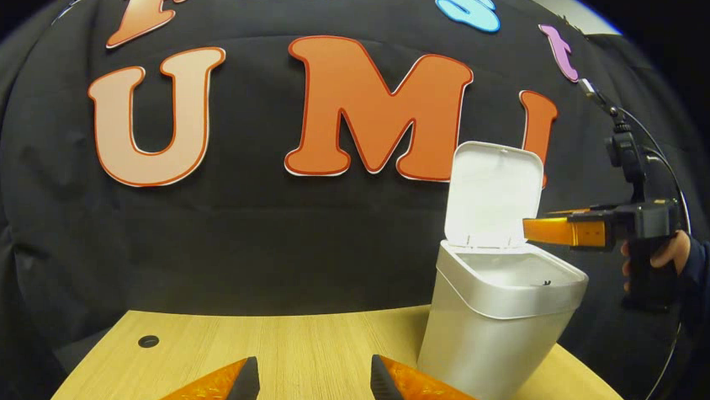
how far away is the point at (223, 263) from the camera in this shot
The range from the camera to the point at (223, 263) is 48.2 centimetres.

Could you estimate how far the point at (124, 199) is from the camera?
The distance from the camera to the point at (124, 199) is 39.0 centimetres.

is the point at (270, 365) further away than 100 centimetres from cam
No

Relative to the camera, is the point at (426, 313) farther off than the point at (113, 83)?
Yes

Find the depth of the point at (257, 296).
The range from the camera to the point at (257, 296) is 52.6 centimetres.

